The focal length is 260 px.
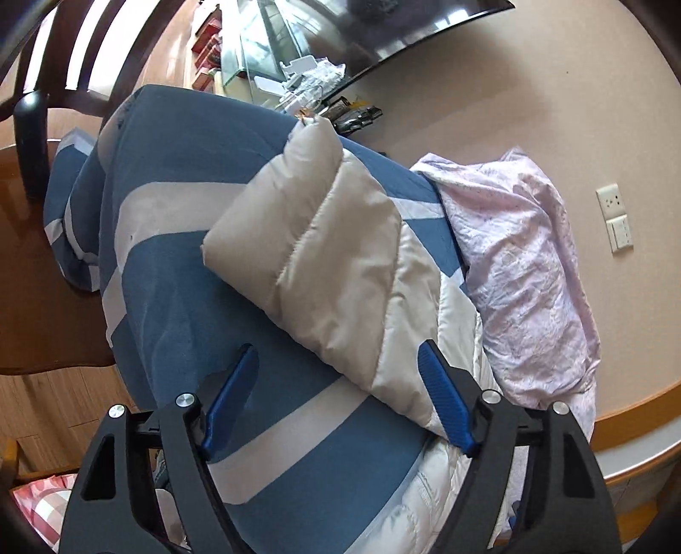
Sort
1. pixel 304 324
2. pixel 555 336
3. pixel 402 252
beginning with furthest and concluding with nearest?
pixel 555 336 → pixel 402 252 → pixel 304 324

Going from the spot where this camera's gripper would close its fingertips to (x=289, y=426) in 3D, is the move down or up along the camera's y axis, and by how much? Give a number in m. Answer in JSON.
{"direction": "down", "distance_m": 0.045}

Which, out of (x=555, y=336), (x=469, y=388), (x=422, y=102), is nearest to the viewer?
(x=469, y=388)

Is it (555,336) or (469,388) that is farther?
(555,336)

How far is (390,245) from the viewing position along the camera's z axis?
0.199 metres

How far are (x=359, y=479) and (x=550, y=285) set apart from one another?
1.735ft

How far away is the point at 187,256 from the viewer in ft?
0.347

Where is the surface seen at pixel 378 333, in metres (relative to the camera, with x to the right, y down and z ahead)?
(0.025, 0.036, 0.165)

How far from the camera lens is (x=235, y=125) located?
14.4 cm

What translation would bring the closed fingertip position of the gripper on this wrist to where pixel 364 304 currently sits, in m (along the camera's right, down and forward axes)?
(0.016, -0.019, 0.027)

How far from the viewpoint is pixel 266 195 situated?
0.371 ft

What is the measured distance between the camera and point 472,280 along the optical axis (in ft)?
1.544

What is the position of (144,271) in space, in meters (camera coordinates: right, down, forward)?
(-0.084, -0.003, 0.090)

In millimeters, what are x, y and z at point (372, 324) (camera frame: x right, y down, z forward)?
(21, 29, 161)

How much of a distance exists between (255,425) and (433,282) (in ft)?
0.726

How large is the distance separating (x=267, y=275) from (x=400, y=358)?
0.385ft

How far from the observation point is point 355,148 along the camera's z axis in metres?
0.267

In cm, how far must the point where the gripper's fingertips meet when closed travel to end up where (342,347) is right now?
0.8

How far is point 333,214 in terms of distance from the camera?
139 millimetres

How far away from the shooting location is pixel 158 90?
9.9 cm

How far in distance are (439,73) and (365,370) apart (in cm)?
86.2

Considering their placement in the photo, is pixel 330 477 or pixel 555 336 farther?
pixel 555 336

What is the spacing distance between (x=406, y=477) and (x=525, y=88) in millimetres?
896

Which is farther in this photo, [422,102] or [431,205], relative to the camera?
[422,102]

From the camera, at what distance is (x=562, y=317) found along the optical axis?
0.415 metres

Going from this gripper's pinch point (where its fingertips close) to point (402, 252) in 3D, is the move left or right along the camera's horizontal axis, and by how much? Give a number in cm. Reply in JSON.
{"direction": "right", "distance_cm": 5.4}

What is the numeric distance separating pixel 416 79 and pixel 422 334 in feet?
2.671
